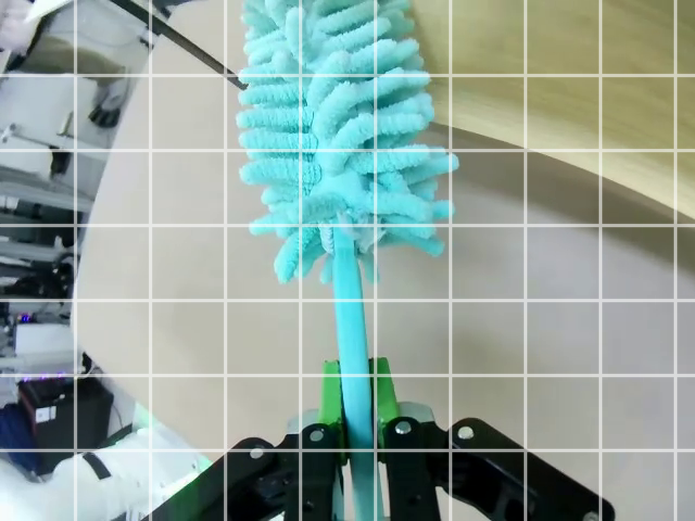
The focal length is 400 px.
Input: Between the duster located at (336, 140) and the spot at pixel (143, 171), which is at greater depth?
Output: the spot at pixel (143, 171)
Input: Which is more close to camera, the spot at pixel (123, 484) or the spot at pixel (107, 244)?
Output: the spot at pixel (123, 484)
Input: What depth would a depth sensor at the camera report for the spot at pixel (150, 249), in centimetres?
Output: around 51.7cm
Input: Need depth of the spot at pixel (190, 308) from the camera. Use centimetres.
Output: around 48.3cm
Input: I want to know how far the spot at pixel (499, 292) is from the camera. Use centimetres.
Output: around 32.2cm
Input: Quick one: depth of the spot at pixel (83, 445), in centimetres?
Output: around 155.3cm
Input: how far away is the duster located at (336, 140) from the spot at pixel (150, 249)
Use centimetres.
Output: around 46.7cm
